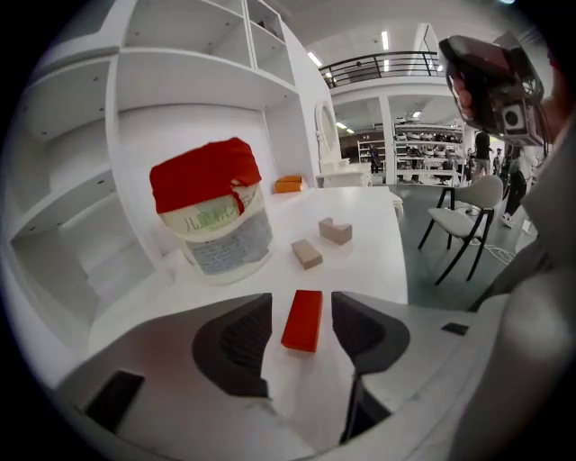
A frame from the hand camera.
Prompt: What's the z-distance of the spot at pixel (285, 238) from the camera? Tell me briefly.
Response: 28.2 cm or so.

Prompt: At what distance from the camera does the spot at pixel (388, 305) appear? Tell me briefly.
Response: About 6.0 cm.

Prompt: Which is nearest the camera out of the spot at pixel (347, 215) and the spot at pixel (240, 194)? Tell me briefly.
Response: Looks like the spot at pixel (240, 194).

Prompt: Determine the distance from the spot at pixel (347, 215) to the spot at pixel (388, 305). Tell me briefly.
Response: ~27.5 cm

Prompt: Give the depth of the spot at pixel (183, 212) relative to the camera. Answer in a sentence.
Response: I'd estimate 14.0 cm.

